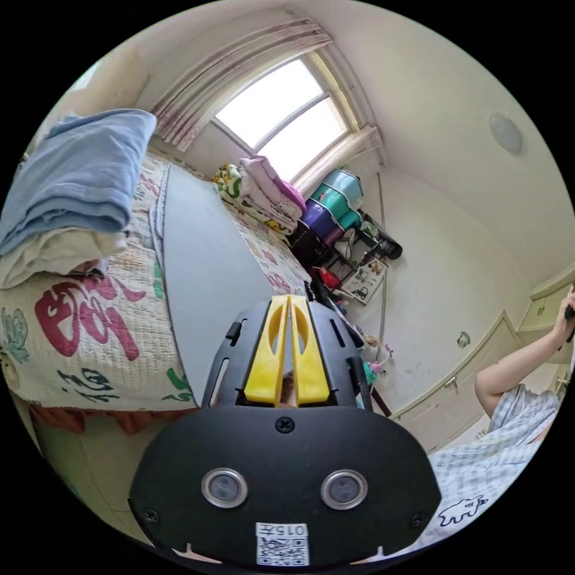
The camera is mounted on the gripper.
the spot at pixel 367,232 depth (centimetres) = 216
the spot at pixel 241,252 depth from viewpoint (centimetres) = 74
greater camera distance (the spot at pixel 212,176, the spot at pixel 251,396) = spot at pixel 212,176
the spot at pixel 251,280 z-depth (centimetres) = 63
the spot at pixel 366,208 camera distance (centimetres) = 258
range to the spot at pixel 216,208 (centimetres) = 95
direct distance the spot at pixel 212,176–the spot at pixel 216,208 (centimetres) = 106
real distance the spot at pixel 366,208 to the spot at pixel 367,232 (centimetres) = 80
